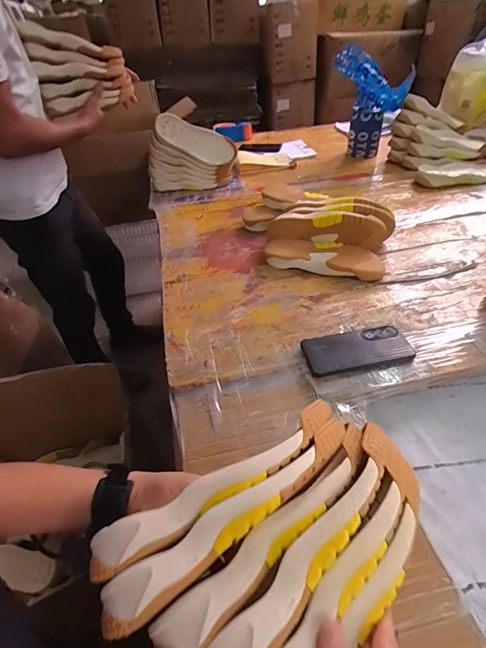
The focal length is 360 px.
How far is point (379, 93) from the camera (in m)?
1.158
